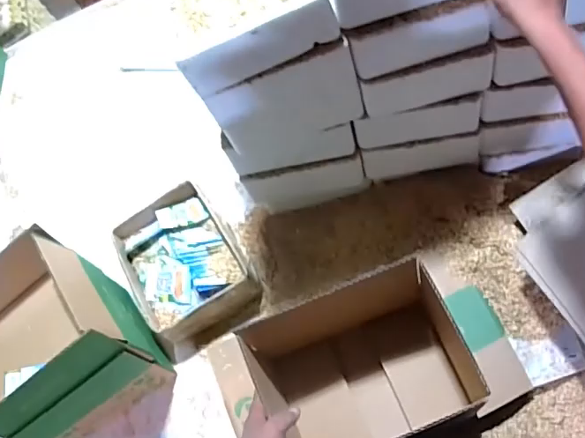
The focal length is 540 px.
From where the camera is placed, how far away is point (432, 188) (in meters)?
0.827

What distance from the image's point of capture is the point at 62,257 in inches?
27.81

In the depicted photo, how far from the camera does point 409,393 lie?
72.1 cm

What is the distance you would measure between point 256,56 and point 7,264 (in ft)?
1.514

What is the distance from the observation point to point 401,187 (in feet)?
2.729

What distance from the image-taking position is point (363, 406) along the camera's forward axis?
0.732 m

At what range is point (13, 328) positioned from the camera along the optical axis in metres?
0.744

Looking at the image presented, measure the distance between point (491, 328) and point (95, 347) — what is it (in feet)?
1.828

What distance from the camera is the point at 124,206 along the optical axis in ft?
3.205

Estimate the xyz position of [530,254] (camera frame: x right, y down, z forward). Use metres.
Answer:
(0.328, 0.045, 0.694)

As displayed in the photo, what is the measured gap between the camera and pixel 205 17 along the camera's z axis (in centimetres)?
57.0

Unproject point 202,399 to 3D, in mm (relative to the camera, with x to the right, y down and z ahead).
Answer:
(-140, 283, 812)

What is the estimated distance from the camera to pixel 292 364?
2.500 feet

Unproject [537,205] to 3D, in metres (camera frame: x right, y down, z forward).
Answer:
(0.368, -0.023, 0.758)
